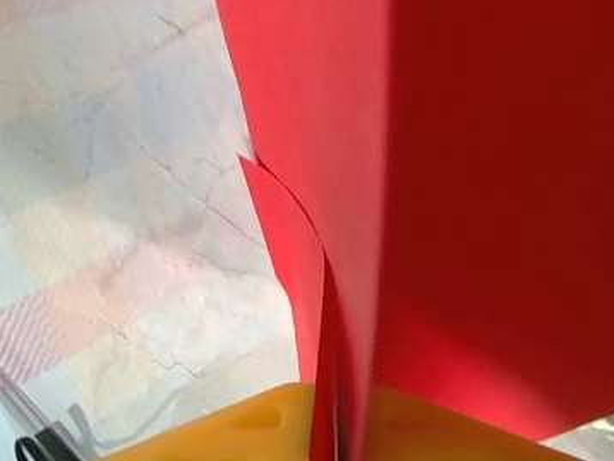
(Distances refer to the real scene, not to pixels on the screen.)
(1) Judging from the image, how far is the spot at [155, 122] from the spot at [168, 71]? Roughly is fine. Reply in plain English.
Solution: Around 19 millimetres.
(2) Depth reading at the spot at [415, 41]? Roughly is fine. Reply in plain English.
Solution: The camera is 77 millimetres from the spot at [415, 41].
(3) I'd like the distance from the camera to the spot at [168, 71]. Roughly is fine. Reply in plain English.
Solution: Somewhere near 136 millimetres.
